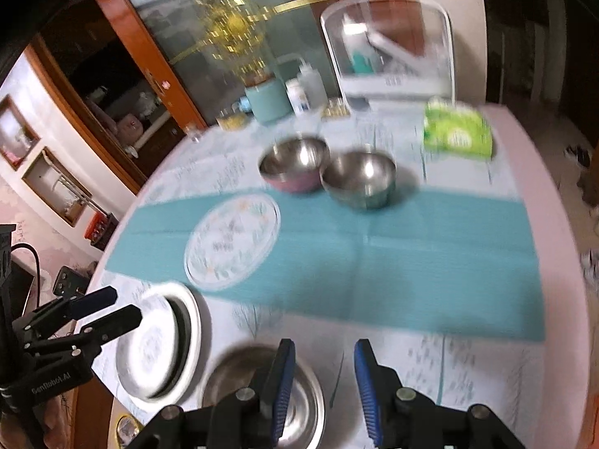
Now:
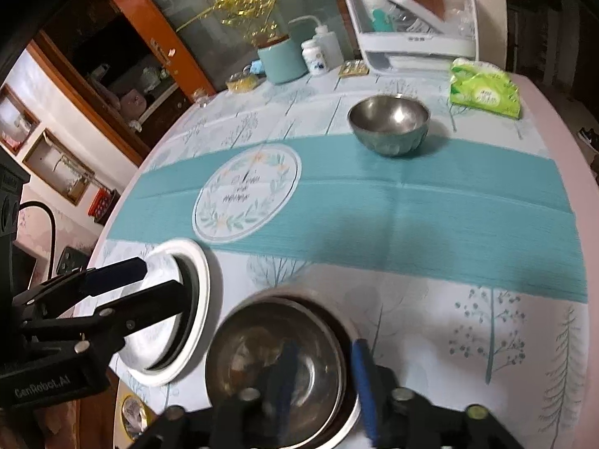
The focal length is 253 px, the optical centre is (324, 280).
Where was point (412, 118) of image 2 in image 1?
[381, 172]
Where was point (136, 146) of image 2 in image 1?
[132, 172]
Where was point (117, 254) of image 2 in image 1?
[115, 287]
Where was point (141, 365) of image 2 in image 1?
[141, 394]
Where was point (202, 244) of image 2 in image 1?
[193, 289]
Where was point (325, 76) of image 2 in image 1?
[308, 119]
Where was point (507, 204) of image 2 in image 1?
[468, 253]
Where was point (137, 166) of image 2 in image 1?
[133, 194]
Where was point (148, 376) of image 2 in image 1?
[146, 403]
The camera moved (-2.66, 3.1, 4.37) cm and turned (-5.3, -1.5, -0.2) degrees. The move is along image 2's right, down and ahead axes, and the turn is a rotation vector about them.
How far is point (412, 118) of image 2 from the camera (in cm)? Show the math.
Same point in image 1: (381, 172)
Lens distortion: too large to triangulate
Depth by eye ≈ 27.2 cm
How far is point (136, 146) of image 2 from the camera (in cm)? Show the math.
Same point in image 1: (132, 172)
Lens distortion: too large to triangulate
Depth by eye ≈ 102.6 cm
